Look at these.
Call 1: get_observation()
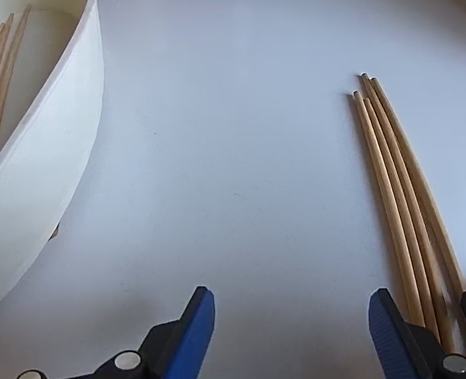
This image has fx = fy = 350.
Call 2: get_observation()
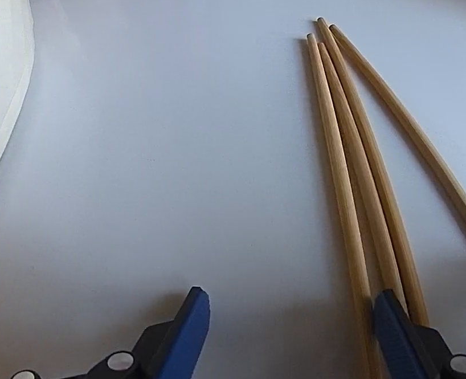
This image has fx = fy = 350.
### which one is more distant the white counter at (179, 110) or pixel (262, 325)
The white counter at (179, 110) is farther.

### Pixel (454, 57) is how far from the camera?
About 17.3 centimetres.

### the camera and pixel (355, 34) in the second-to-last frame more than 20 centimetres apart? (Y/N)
Y

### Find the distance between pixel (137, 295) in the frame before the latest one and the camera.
I'd say 16.2 centimetres.

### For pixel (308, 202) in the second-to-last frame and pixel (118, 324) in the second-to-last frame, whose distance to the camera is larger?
The more distant is pixel (308, 202) in the second-to-last frame.

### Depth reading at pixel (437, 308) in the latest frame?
The depth is 11.6 centimetres.

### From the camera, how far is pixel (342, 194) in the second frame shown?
Looks like 13.5 centimetres.

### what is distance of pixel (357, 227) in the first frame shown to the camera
The camera is 17.3 centimetres from pixel (357, 227) in the first frame shown.

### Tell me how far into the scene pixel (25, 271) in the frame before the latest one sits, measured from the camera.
Roughly 15.7 centimetres.

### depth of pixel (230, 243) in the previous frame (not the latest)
Close to 17.2 centimetres.

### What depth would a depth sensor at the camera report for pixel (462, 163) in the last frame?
It's about 14.2 centimetres away.

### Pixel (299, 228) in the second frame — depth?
Maybe 13.5 centimetres.

